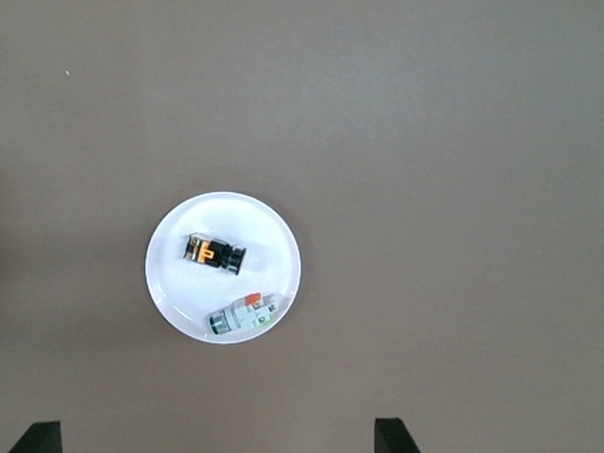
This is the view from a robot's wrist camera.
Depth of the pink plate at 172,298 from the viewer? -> 63.6 centimetres.
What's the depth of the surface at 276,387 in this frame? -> 67.2 centimetres.
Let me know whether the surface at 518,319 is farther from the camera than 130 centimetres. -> No.
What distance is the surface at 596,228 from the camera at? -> 68.3 centimetres.
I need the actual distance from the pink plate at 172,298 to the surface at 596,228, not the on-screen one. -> 52.7 centimetres.
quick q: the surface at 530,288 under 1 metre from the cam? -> Yes.
